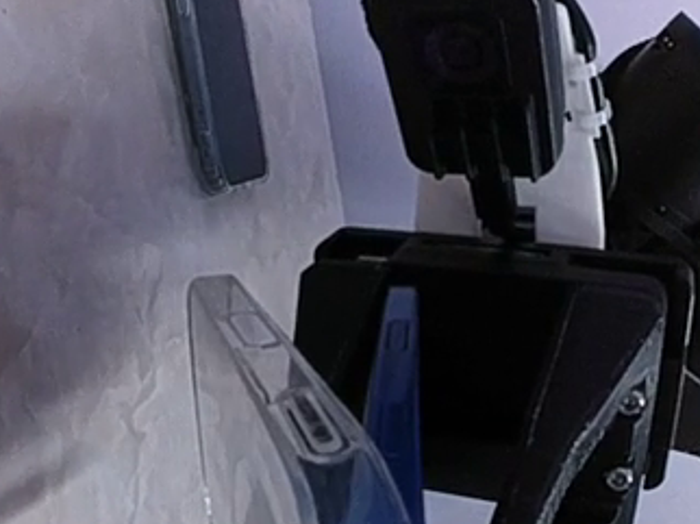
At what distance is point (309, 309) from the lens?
18.7cm

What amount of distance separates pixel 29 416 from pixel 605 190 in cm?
16.8

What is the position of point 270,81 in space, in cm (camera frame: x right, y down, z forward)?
(-4.8, -11.0, 46.0)

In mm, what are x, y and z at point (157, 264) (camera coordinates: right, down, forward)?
(-70, 0, 275)

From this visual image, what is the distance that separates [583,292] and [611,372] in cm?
2.1

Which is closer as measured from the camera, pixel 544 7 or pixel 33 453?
pixel 544 7

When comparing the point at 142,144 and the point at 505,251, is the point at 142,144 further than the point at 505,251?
Yes

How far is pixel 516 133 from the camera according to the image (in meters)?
0.157

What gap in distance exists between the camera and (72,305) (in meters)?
0.214

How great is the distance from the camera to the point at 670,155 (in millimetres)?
233

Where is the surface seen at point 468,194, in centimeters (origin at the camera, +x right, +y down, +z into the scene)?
(3.0, -1.7, 19.5)

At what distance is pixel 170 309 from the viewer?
0.279 metres

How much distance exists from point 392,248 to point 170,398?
0.366 feet

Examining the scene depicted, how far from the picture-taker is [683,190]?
23.5 centimetres

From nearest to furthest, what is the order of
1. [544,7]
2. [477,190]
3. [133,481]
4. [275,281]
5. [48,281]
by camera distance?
[544,7] < [477,190] < [48,281] < [133,481] < [275,281]

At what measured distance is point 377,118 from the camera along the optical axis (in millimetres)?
673

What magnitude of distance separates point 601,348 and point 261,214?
0.891 ft

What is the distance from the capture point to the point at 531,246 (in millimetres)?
193

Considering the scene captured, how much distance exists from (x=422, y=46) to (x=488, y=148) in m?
0.027

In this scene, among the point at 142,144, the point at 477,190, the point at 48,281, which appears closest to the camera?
the point at 477,190

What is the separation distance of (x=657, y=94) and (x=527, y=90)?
0.349 ft

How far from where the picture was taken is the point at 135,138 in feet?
0.885
